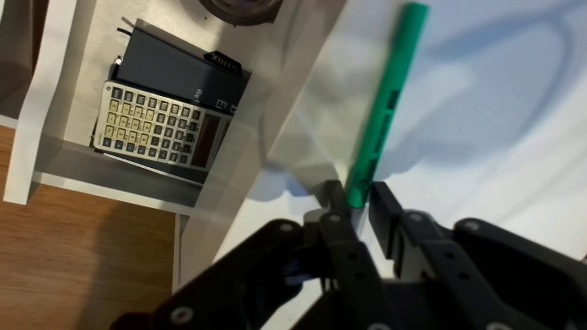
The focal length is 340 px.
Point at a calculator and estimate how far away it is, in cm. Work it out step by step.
Pixel: (153, 127)
Endpoints: (152, 159), (168, 97)
Apparent size = sqrt((168 - 152)^2 + (159 - 97)^2) = 64 px
Real size: about 6.8 cm
Depth = focal length * real size / apparent size = 340 * 6.8 / 64 = 36.1 cm
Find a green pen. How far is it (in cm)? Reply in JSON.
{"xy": [406, 30], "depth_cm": 13.6}
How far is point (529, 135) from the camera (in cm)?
19.0
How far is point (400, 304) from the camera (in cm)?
8.7
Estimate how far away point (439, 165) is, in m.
0.182
